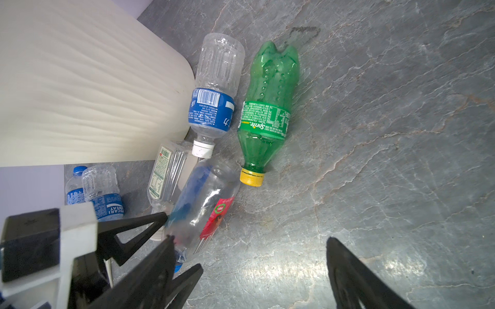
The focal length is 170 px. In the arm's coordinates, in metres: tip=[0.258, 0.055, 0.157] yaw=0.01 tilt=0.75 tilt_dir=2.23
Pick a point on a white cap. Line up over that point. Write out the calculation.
White cap: pixel (201, 148)
Going straight down, the gripper lands at: (304, 201)
Error right in the image ≈ -0.135 m
Error up in the image ≈ 0.066 m
Image right, in the arm's axes = (cos(yaw), sin(yaw)) = (cos(0.01), sin(0.01)) = (1.000, 0.010)
Image up, in the arm's axes = (-sin(yaw), cos(yaw)) = (-0.010, 1.000)
Move = error right * image right + error up * image up = -0.135 * (1.000, 0.010) + 0.066 * (-0.010, 1.000) = (-0.136, 0.065) m
New position = tip + move = (0.258, 0.055) + (-0.136, 0.065) = (0.122, 0.120) m
Length of the move = sqrt((-0.136)^2 + 0.065^2) = 0.151 m
Lined up to begin with (within 0.02 m)? 0.151 >= 0.02, so no
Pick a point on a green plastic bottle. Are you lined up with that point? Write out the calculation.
Green plastic bottle: pixel (265, 117)
Going straight down, the gripper lands at: (304, 201)
Error right in the image ≈ -0.027 m
Error up in the image ≈ 0.092 m
Image right, in the arm's axes = (cos(yaw), sin(yaw)) = (cos(0.01), sin(0.01)) = (1.000, 0.010)
Image up, in the arm's axes = (-sin(yaw), cos(yaw)) = (-0.010, 1.000)
Move = error right * image right + error up * image up = -0.027 * (1.000, 0.010) + 0.092 * (-0.010, 1.000) = (-0.028, 0.092) m
New position = tip + move = (0.258, 0.055) + (-0.028, 0.092) = (0.230, 0.147) m
Length of the move = sqrt((-0.028)^2 + 0.092^2) = 0.096 m
Lined up (within 0.02 m)? 0.096 >= 0.02, so no
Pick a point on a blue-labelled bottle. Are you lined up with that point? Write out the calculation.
Blue-labelled bottle: pixel (220, 65)
Going straight down, the gripper lands at: (304, 201)
Error right in the image ≈ -0.093 m
Error up in the image ≈ 0.171 m
Image right, in the arm's axes = (cos(yaw), sin(yaw)) = (cos(0.01), sin(0.01)) = (1.000, 0.010)
Image up, in the arm's axes = (-sin(yaw), cos(yaw)) = (-0.010, 1.000)
Move = error right * image right + error up * image up = -0.093 * (1.000, 0.010) + 0.171 * (-0.010, 1.000) = (-0.095, 0.170) m
New position = tip + move = (0.258, 0.055) + (-0.095, 0.170) = (0.163, 0.225) m
Length of the move = sqrt((-0.095)^2 + 0.170^2) = 0.195 m
Lined up (within 0.02 m)? 0.195 >= 0.02, so no
